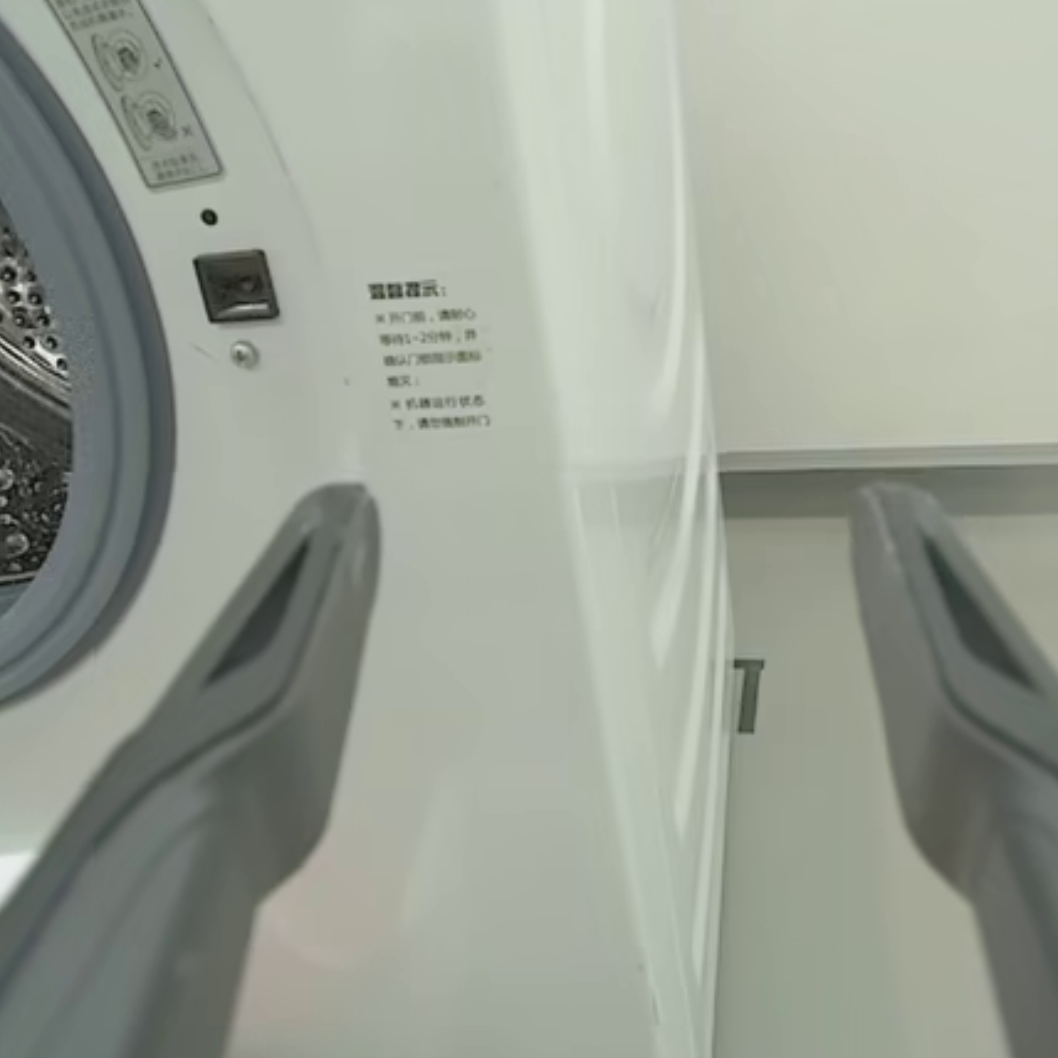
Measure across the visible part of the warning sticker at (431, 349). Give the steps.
True size ≈ 4.1 cm
Endpoints: (422, 280), (444, 434)
Size in the image = sqrt((444 - 422)^2 + (434 - 280)^2) = 156 px
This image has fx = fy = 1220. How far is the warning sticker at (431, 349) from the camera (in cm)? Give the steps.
Depth = focal length * true size / size in the image = 1220 * 4.1 / 156 = 32.1 cm
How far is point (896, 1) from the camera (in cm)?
78.1
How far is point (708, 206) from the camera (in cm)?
86.6
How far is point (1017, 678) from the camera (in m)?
0.08
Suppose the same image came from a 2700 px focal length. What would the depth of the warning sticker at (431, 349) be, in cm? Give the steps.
Depth = focal length * true size / size in the image = 2700 * 4.1 / 156 = 71.0 cm
